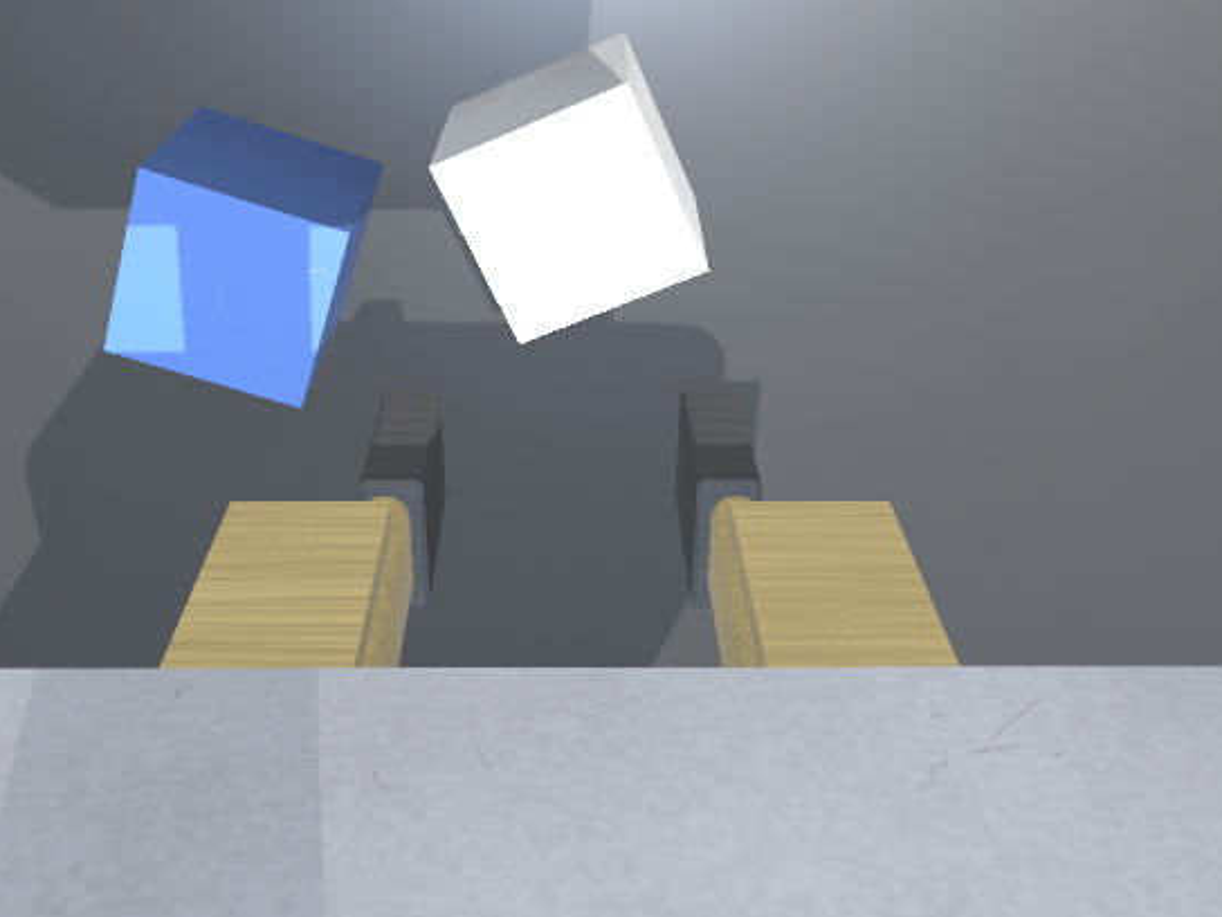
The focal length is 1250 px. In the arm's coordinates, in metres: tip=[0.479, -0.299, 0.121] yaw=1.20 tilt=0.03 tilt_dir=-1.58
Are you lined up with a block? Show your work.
Block: pixel (569, 189)
Where the gripper would land: (569, 298)
Offset right in the image ≈ 0.000 m
Offset up in the image ≈ 0.016 m
Image right, in the arm's axes = (cos(yaw), sin(yaw)) = (cos(1.20), sin(1.20)) = (0.362, 0.932)
Image up, in the arm's axes = (-sin(yaw), cos(yaw)) = (-0.932, 0.362)
Move = offset right × image right + offset up × image up = 0.000 × (0.362, 0.932) + 0.016 × (-0.932, 0.362) = (-0.015, 0.006) m
New position = tip + move = (0.479, -0.299) + (-0.015, 0.006) = (0.464, -0.293) m
Distance to move = √((-0.015)² + 0.006²) = 0.016 m
Lined up (within 0.02 m)? 0.016 < 0.02, so yes
